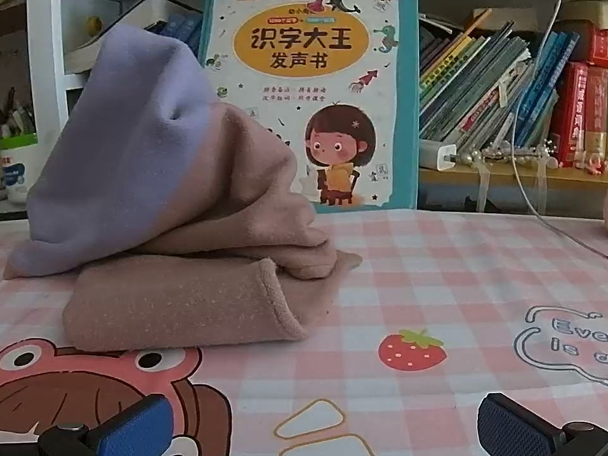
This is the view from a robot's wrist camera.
- Return the name of the smaller real object: the lavender fleece garment at [160, 189] or the child.
A. the child B. the lavender fleece garment
- A. the child
- Moving the lavender fleece garment at [160, 189] horizontally to reach the child: right or left?
A. right B. left
- A. right
- Looking at the child, would the lavender fleece garment at [160, 189] have to come closer to the camera or go farther from it to end up there?
A. farther B. closer
- A. farther
